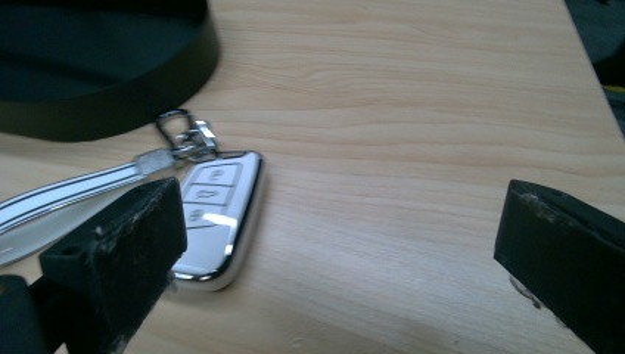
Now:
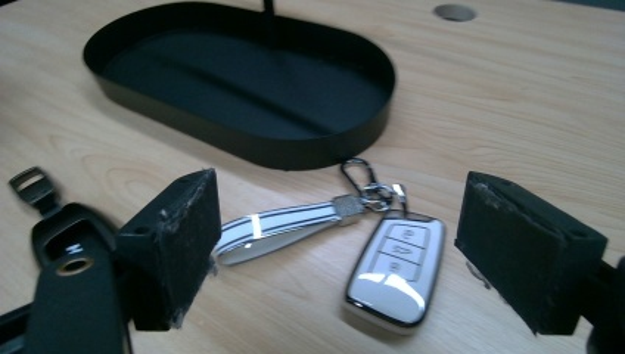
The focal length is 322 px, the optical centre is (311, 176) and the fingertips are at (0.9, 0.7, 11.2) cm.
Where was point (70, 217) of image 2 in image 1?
out of view
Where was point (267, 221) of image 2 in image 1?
[43, 198]
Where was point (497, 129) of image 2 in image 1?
[336, 50]
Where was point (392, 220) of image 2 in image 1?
[203, 164]
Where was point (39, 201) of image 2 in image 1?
out of view
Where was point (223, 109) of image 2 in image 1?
[18, 88]
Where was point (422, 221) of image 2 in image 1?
[235, 158]
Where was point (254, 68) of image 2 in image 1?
[62, 36]
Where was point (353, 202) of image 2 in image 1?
[161, 157]
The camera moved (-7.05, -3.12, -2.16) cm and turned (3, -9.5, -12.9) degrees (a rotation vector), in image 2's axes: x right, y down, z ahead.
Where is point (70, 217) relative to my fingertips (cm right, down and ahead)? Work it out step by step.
Match in image 1: out of view, so can't triangulate
Depth by eye: about 18.9 cm
Right of the camera: about -14.3 cm
Down from the camera: about 2.4 cm
Offset = (right, down, depth) - fingertips = (-14.3, 2.4, 18.9) - (0.9, 0.7, 11.2) = (-15.2, 1.7, 7.7) cm
Is that point where the fingertips would close? no
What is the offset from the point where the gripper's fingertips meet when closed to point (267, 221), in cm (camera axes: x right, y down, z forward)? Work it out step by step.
Match in image 1: (43, 198)
Lens distortion: small
Without the rotation = (43, 198) rotated by (-3, 9.5, 12.9) degrees = (123, 163)
Parallax in x = 123 - 267 = -144 px
Pixels from centre = 123 - 311 = -188 px
Depth = (focal length * move right - pixels from centre * move ahead) / parallax = (322 * (-7.05) - (-188) * (-2.16)) / (-144) = (-2270.1 - 406.08) / (-144) = -2676.18 / (-144) = 18.6 cm
Right of the camera = (x - centre x) * depth / focal length = (267 - 311) * 18.6 / 322 = -2.5 cm
Down from the camera = (y - centre y) * depth / focal length = (221 - 176) * 18.6 / 322 = 2.6 cm
Offset = (right, down, depth) - fingertips = (-2.5, 2.6, 18.6) - (0.9, 0.7, 11.2) = (-3.4, 1.9, 7.4) cm
Is that point where the fingertips would close? no
